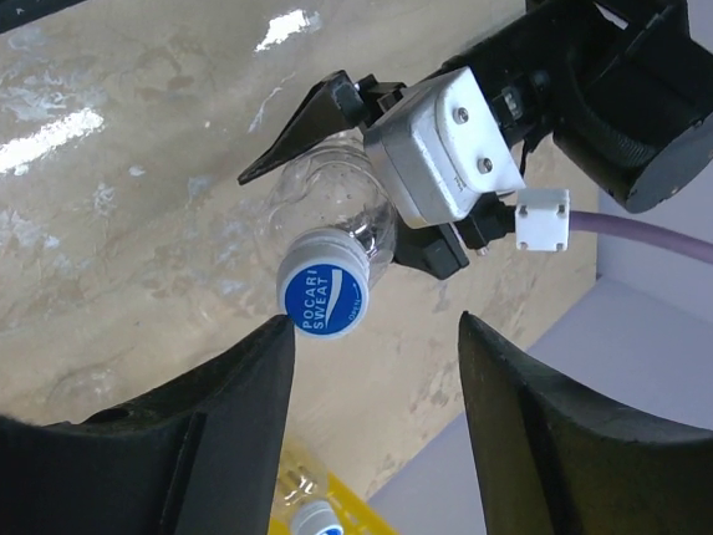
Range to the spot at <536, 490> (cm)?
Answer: Approximately 8 centimetres.
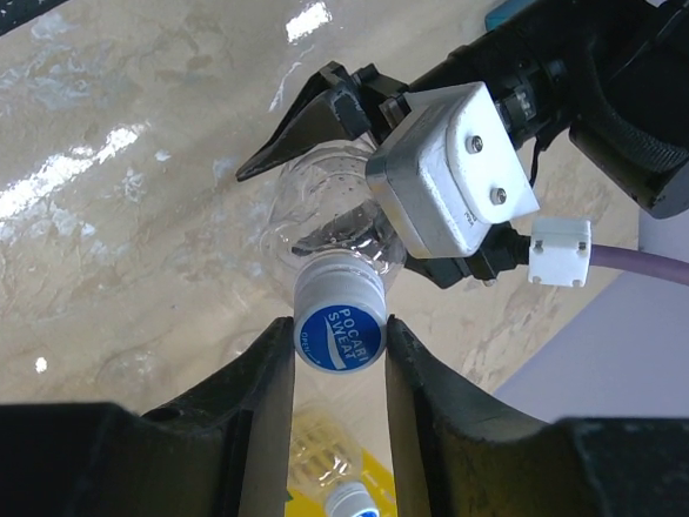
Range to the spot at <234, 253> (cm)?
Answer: Approximately 41 centimetres.
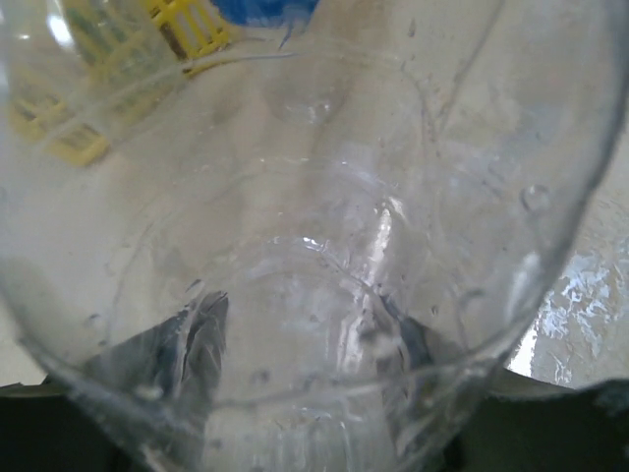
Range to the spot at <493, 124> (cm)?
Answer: Approximately 29 centimetres.
